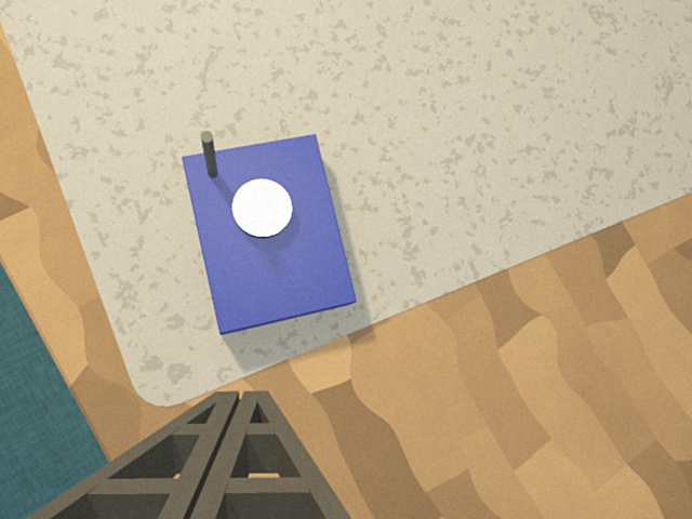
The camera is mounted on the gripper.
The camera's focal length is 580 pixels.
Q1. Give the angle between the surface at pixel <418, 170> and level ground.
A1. 0 degrees

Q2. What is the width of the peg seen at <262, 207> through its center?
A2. 3 centimetres

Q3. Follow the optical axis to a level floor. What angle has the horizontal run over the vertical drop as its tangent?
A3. 14 degrees

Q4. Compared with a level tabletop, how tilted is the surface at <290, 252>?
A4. 0 degrees

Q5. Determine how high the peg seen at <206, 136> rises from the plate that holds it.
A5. 5 centimetres

